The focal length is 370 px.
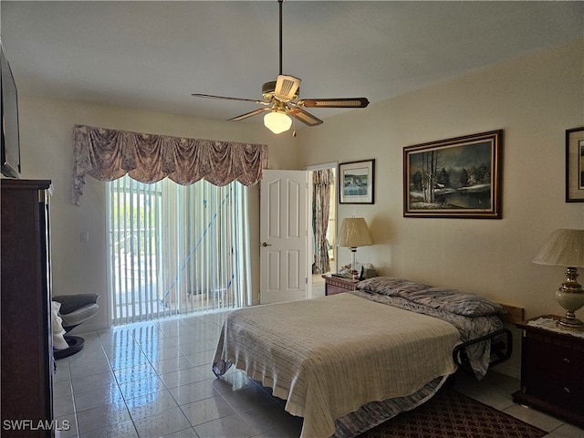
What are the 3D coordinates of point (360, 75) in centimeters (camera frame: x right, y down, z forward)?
(64, -134, 343)

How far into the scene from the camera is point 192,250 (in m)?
5.16

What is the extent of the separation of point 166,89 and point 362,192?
2.56 m

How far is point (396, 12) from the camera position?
2.34 metres

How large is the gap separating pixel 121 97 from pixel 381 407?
3.97 metres

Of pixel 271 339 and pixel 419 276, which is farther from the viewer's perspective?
pixel 419 276

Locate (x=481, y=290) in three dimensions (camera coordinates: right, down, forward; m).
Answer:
(1.73, 0.65, 3.36)

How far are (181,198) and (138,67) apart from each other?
208cm

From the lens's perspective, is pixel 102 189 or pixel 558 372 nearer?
pixel 558 372

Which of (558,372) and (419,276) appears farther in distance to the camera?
(419,276)

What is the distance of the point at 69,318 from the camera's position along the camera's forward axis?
3807 mm

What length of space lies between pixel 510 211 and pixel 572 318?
96 centimetres

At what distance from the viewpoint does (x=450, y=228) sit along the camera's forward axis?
363cm

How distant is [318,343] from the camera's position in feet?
7.78

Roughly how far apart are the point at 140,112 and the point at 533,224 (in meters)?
4.43

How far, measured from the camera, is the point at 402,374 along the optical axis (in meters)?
2.47

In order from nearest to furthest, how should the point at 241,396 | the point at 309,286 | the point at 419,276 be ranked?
the point at 241,396 < the point at 419,276 < the point at 309,286

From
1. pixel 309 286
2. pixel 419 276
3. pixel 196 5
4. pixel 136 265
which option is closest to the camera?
pixel 196 5

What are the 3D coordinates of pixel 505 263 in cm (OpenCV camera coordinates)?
(184, 38, 319)

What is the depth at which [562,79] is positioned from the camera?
2834mm

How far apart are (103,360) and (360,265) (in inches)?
118

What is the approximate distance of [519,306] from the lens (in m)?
3.09

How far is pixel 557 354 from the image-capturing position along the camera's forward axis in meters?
2.55
